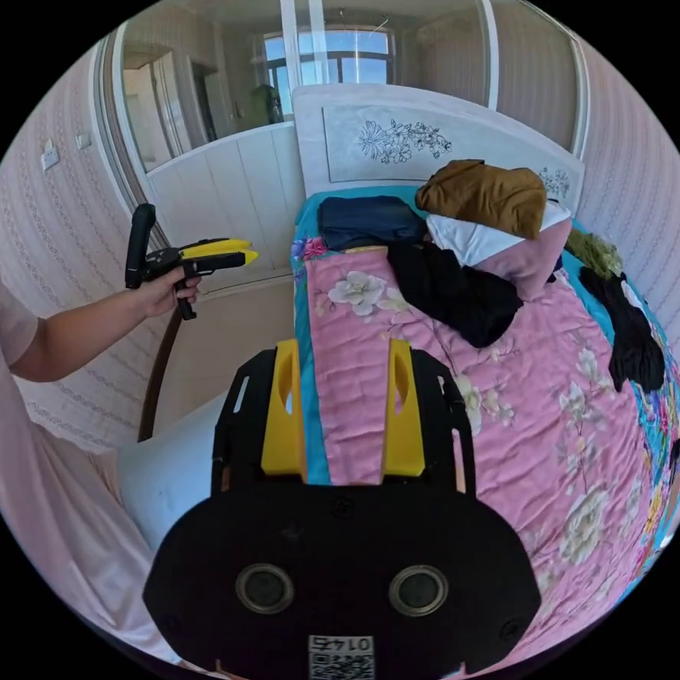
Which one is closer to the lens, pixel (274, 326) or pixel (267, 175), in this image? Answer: Pixel (267, 175)
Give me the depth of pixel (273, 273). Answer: 1336 mm
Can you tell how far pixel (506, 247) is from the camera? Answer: 379 mm
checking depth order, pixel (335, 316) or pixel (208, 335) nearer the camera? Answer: Pixel (335, 316)
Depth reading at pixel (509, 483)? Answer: 233 mm
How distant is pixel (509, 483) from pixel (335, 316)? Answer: 452 mm
